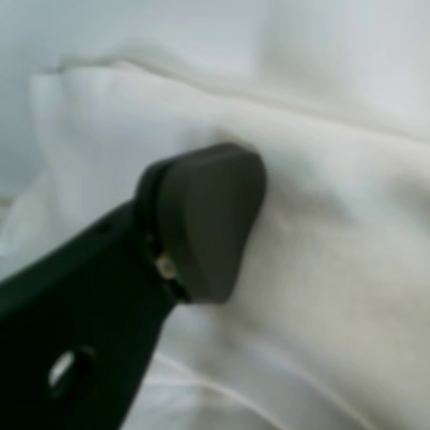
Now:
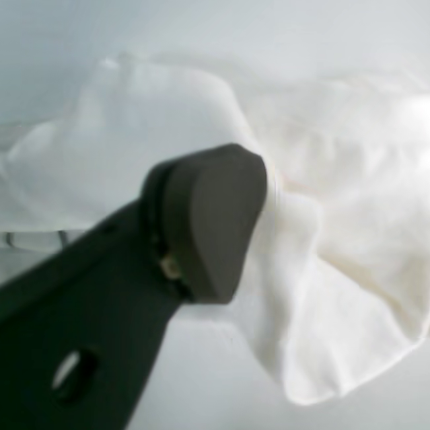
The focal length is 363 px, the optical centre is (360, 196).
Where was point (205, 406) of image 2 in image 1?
out of view
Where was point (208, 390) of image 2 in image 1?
out of view
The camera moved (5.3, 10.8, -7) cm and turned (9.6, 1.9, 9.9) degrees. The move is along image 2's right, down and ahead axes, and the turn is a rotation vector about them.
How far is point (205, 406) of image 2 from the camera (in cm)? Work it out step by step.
Same point in image 1: out of view, so can't triangulate
Estimated depth: about 23.6 cm
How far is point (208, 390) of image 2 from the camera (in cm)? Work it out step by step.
Same point in image 1: out of view, so can't triangulate
Estimated depth: about 23.5 cm
